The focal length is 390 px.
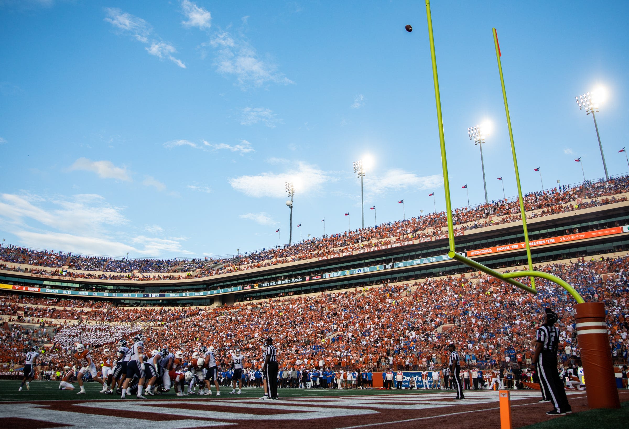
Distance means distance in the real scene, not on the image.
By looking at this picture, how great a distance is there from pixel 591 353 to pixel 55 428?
23.5 ft

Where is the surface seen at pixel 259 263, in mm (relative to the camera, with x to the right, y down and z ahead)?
(-7018, 6264, 50406)

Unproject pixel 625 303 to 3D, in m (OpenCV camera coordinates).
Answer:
(17.37, 4.97, 22.02)

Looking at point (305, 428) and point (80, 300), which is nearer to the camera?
point (305, 428)

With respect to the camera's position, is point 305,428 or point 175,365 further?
point 175,365

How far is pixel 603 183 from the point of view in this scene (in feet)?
109

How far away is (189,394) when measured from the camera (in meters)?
13.0

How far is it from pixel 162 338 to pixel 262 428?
4272 centimetres

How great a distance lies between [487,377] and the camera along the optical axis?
20047mm

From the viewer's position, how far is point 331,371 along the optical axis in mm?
24688

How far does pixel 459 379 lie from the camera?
456 inches

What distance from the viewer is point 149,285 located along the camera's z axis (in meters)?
55.2

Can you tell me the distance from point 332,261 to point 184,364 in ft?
60.2

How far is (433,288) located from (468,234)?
627cm

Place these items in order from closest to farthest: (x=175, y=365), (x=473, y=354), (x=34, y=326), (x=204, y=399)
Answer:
(x=204, y=399)
(x=175, y=365)
(x=473, y=354)
(x=34, y=326)

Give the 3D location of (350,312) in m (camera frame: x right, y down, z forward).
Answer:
(3.13, 8.64, 34.75)

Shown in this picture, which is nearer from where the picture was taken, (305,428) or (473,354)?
(305,428)

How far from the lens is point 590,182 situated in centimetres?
3431

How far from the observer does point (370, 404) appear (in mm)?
8461

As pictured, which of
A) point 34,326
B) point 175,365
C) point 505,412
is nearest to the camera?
point 505,412

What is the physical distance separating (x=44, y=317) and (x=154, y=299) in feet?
42.2

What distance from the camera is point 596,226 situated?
3036cm

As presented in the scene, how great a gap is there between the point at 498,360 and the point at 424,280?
15.9 m
